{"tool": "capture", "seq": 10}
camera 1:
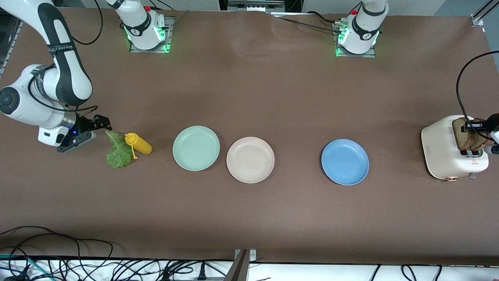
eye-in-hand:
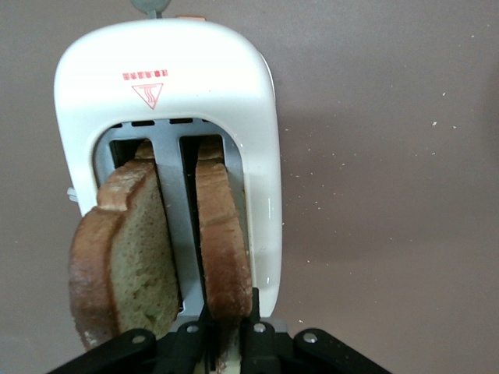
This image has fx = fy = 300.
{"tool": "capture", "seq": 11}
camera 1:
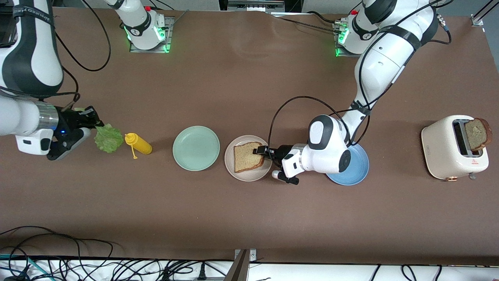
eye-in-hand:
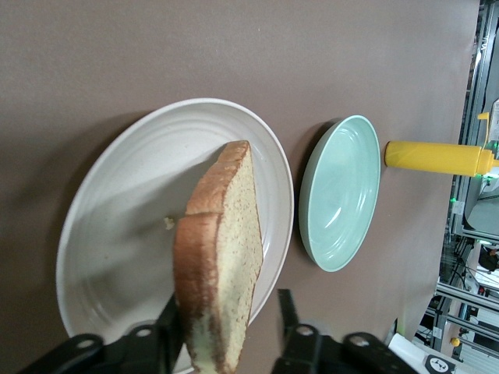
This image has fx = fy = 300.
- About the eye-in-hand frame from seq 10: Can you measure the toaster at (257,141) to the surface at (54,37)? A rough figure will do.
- 263 millimetres
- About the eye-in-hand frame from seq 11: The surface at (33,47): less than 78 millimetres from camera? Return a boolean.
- false
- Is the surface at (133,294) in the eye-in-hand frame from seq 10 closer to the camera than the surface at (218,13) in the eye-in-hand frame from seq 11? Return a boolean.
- true
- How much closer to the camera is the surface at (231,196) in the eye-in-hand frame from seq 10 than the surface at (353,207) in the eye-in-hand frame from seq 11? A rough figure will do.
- 304 millimetres
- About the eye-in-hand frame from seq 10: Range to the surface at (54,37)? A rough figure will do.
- 294 millimetres
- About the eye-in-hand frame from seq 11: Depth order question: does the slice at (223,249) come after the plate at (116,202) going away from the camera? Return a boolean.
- false
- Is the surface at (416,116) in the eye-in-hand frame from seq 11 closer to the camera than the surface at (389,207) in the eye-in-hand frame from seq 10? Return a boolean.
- false
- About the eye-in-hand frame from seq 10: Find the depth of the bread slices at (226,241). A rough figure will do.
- 128 millimetres
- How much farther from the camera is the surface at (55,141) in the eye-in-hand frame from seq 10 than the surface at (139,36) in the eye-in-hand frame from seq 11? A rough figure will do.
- 149 millimetres
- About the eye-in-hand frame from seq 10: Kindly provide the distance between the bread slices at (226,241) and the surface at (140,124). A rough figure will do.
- 89 millimetres
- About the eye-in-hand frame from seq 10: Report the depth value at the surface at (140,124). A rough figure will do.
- 170 millimetres
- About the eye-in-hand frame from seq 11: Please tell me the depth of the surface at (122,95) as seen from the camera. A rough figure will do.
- 181 millimetres
